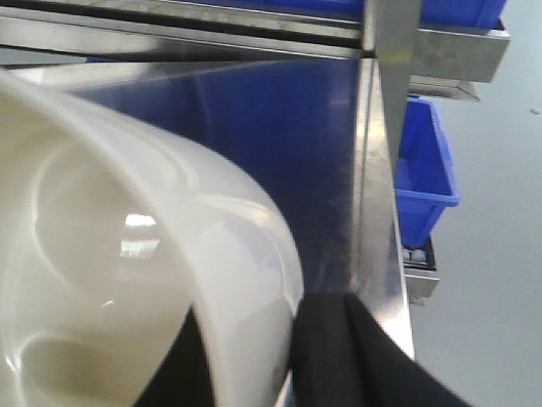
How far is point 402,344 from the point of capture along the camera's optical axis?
0.969ft

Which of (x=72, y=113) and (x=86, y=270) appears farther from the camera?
(x=86, y=270)

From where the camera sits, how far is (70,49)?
631mm

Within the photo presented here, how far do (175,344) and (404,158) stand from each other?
4.486 ft

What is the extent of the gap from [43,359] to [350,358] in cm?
11.0

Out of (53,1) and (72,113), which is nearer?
(72,113)

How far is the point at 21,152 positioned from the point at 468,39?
60.4 centimetres

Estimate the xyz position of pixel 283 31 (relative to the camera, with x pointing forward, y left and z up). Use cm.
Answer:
(63.2, -1.5, 21.7)

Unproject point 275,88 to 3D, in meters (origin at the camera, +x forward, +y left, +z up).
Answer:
(0.551, -0.004, 0.126)

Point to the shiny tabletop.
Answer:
(253, 138)

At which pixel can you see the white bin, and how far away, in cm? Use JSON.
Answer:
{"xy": [99, 271], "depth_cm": 16.6}

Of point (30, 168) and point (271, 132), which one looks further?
point (271, 132)

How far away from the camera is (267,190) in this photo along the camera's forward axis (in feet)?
1.397

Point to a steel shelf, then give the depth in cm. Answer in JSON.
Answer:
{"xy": [151, 26], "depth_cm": 61.9}

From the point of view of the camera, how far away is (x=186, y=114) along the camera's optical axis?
1.784ft

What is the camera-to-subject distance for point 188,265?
75 millimetres

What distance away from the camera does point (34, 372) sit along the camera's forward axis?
15.6 cm

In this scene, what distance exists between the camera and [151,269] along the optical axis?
0.547ft

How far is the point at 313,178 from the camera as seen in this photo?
1.386 ft

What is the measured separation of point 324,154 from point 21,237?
32.2 centimetres
